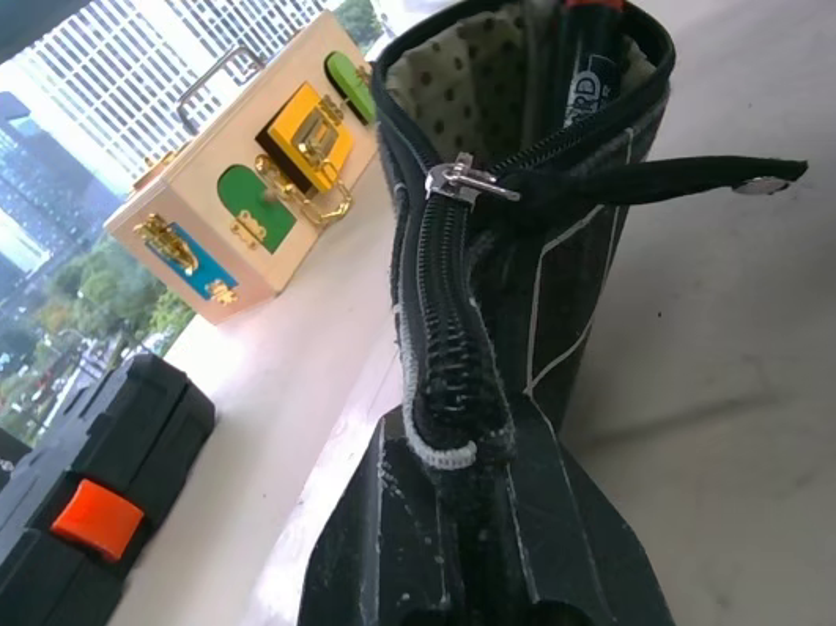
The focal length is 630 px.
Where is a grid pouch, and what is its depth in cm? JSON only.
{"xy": [510, 219], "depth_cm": 9.9}
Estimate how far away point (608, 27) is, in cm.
13.1
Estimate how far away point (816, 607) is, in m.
0.112
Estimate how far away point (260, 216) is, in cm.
45.1
